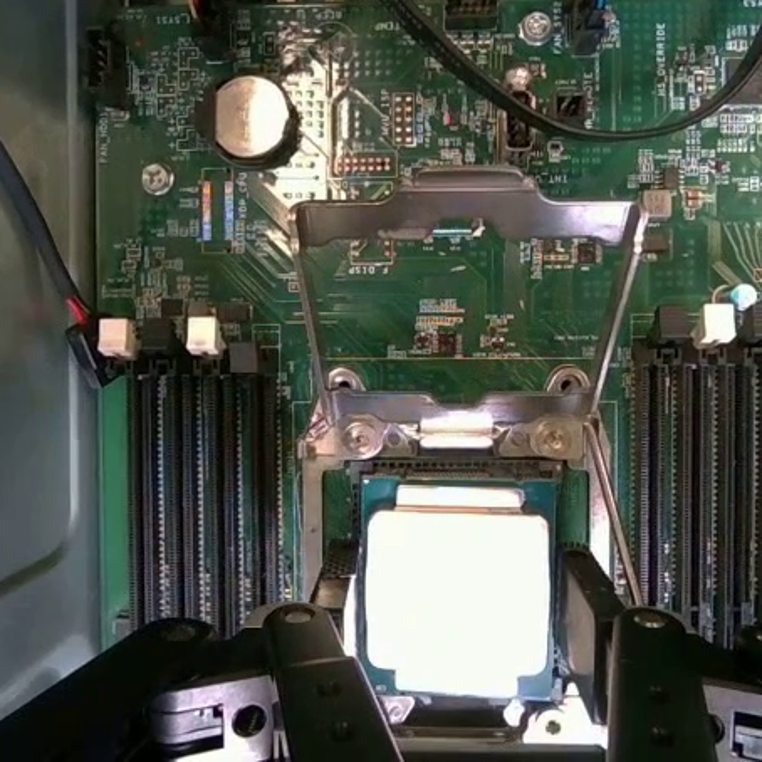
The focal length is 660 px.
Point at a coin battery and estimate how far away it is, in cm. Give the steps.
Pixel: (252, 120)
Edge pixels: (216, 86), (289, 159)
Apparent span = √((289 − 216)² + (159 − 86)²) = 103 px
Physical span ≈ 2.5 cm
Depth = focal length × physical span ÷ apparent span = 660 × 2.5 ÷ 103 = 16.0 cm
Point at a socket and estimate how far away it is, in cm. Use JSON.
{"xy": [448, 440], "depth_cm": 15.7}
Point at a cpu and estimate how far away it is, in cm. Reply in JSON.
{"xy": [455, 601], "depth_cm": 15.3}
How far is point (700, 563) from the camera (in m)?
0.16
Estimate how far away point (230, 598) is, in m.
0.16
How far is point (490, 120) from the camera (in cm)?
16.2
